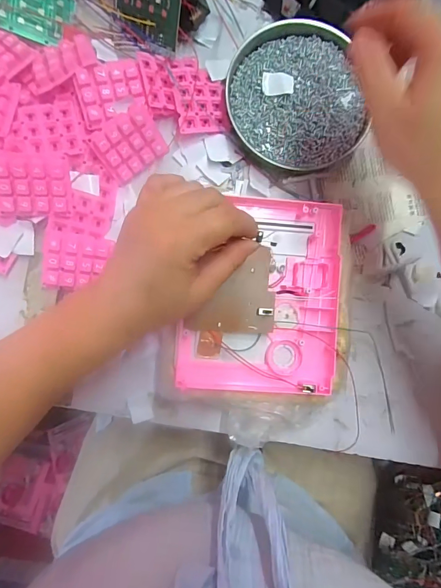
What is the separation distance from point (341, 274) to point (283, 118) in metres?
0.164

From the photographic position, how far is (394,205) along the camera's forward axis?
35.6 cm

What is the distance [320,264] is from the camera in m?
0.311

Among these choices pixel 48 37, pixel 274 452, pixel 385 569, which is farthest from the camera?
pixel 385 569

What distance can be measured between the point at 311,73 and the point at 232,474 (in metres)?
0.369

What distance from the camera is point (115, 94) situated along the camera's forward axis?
1.045 ft

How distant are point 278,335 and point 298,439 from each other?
0.109 m

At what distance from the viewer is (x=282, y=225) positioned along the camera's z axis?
0.322 metres

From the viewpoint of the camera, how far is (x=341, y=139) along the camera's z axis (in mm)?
336

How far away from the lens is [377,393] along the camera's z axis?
0.346 m

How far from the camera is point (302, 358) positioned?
12.26 inches

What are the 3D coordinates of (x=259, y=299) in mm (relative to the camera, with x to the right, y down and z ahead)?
(33, 5, 305)

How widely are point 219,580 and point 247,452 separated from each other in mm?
126

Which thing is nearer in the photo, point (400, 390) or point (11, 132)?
point (11, 132)

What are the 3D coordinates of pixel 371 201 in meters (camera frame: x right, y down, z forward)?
(0.147, -0.090, 0.355)

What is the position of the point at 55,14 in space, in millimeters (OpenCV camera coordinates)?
(-150, -254, 328)

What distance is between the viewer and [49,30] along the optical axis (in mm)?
325

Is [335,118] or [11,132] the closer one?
[11,132]

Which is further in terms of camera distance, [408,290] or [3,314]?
[408,290]

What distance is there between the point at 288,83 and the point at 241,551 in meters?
0.386

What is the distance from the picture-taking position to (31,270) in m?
0.321

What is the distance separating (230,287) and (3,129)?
8.95 inches

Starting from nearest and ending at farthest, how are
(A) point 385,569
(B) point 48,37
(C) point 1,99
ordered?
1. (C) point 1,99
2. (B) point 48,37
3. (A) point 385,569
